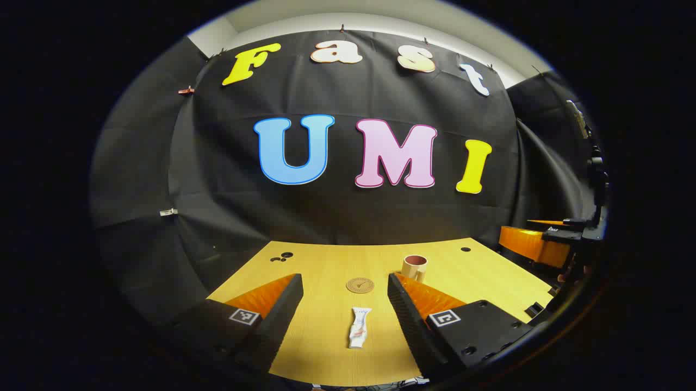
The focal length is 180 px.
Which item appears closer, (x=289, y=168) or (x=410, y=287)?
(x=410, y=287)

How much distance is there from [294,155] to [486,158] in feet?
2.957

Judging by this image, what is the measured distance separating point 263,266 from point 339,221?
387 millimetres

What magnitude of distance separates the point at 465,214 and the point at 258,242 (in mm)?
1058

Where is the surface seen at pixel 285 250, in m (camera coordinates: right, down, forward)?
(-0.277, 0.248, 0.696)

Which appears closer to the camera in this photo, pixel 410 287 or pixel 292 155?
pixel 410 287

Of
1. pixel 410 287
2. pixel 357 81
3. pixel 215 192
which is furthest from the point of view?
pixel 215 192

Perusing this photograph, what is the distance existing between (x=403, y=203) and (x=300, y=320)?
63.3 centimetres

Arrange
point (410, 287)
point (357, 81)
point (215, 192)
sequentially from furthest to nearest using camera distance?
point (215, 192)
point (357, 81)
point (410, 287)

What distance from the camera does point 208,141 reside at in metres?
0.603

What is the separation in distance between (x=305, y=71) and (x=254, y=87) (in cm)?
25.5

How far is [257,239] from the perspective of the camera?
2.541 feet

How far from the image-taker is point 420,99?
597mm

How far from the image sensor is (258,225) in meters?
0.746

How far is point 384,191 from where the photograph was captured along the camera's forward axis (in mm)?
716

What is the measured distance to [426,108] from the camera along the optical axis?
1.983 ft

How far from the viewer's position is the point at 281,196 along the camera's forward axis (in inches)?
28.24

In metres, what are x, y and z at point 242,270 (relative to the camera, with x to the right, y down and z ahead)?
(-0.376, 0.279, 0.487)

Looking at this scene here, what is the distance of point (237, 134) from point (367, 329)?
916 mm

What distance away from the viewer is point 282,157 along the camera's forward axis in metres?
0.651

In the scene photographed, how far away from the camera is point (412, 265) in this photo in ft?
1.510

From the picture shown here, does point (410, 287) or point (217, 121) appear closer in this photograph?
point (410, 287)

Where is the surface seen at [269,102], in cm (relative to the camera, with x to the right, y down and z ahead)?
(-33.9, -48.1, 58.3)
